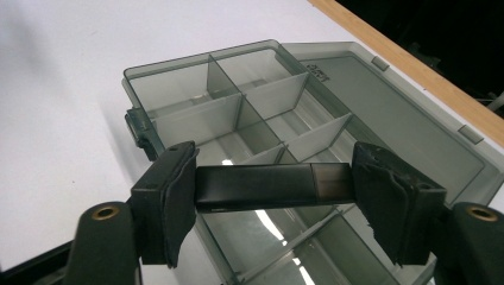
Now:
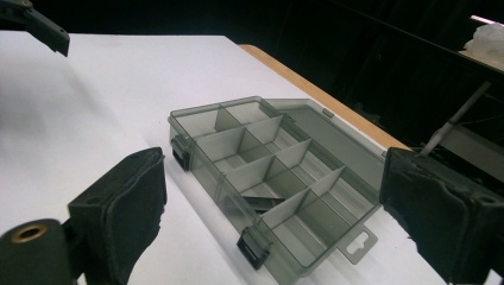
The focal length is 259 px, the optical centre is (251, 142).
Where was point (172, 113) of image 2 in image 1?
[127, 72]
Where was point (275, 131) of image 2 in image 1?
[296, 94]
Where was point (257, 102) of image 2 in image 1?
[272, 50]
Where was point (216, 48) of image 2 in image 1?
out of view
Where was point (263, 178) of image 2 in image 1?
hidden
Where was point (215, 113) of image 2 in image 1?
[205, 68]
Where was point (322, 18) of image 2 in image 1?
out of view
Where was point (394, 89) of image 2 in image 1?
[466, 24]
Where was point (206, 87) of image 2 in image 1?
[206, 26]
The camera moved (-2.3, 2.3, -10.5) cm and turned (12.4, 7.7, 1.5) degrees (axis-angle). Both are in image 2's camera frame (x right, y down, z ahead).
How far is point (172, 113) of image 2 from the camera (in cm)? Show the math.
In image 1: (127, 72)
Lens distortion: small
Without the rotation = (127, 72) rotated by (-12.4, -7.7, -1.5) degrees = (85, 131)
Shift in x = 85 - 172 = -87 px
Pixels from centre = 85 - 251 = -166 px
Depth = (focal length * move right - pixels from centre * move ahead) / shift = (259 * (-2.3) - (-166) * (-10.5)) / (-87) = (-595.7 - 1743) / (-87) = -2338.7 / (-87) = 26.9 cm
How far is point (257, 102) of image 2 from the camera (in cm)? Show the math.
In image 1: (272, 50)
Lens distortion: small
Without the rotation = (272, 50) rotated by (-12.4, -7.7, -1.5) degrees = (235, 110)
Shift in x = 235 - 257 = -22 px
Pixels from centre = 235 - 251 = -16 px
Depth = (focal length * move right - pixels from centre * move ahead) / shift = (259 * (-2.3) - (-16) * (-10.5)) / (-22) = (-595.7 - 168) / (-22) = -763.7 / (-22) = 34.7 cm
